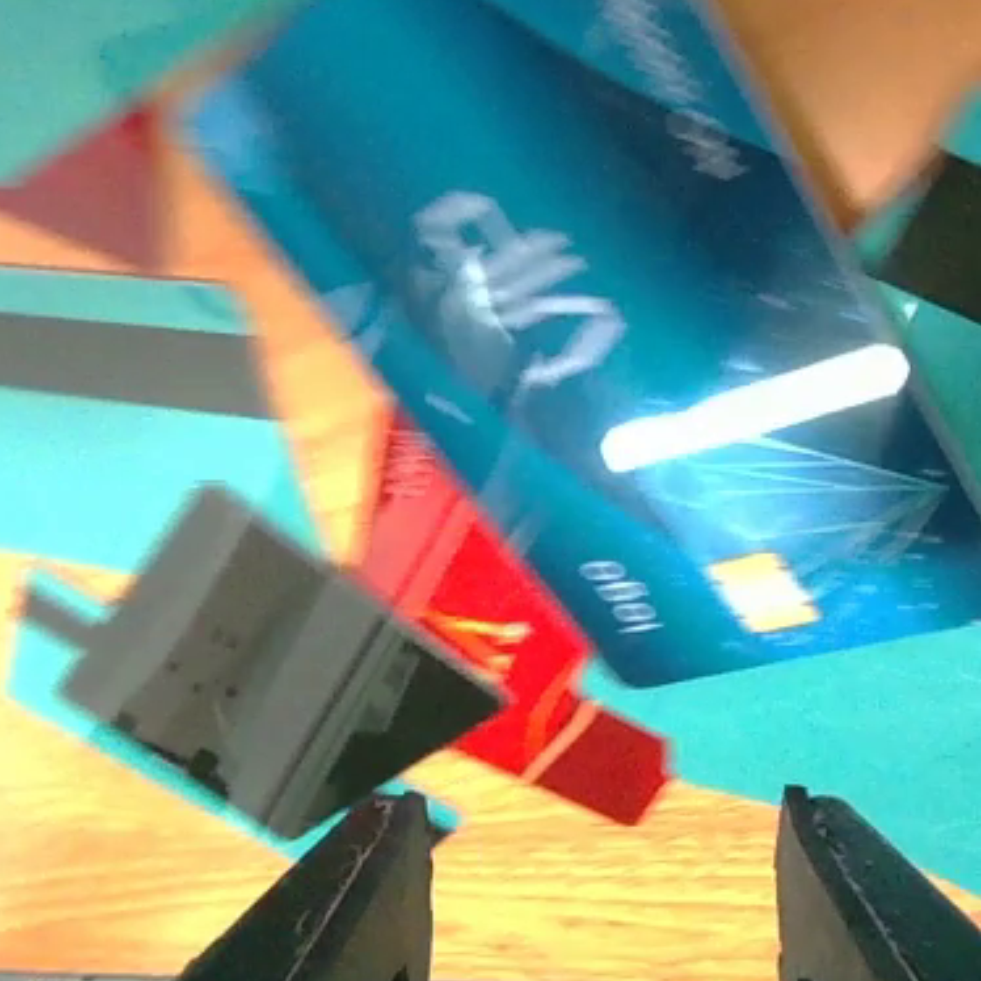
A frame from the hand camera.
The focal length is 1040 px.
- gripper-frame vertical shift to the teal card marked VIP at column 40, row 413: Up by 1.9 centimetres
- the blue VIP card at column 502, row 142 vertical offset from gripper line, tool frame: Up by 5.9 centimetres
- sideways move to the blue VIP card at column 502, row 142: Left by 0.9 centimetres
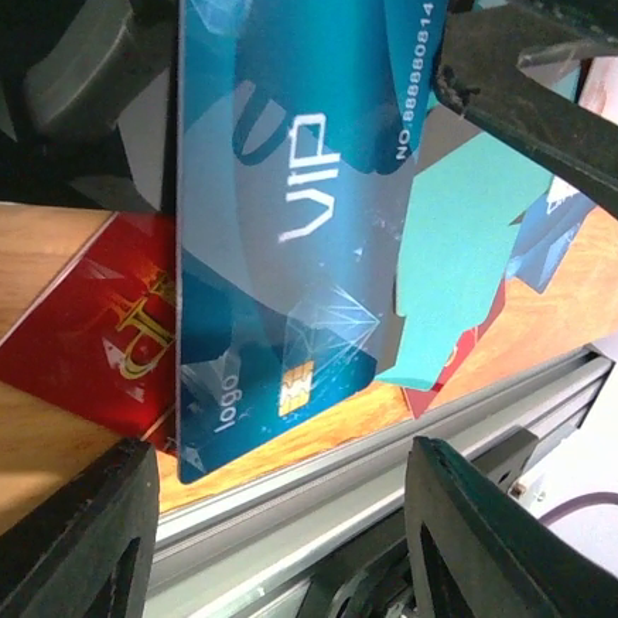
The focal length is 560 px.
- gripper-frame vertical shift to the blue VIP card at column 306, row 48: Up by 6.7 centimetres
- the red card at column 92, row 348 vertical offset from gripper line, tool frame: Up by 2.8 centimetres
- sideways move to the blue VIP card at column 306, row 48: Right by 0.3 centimetres
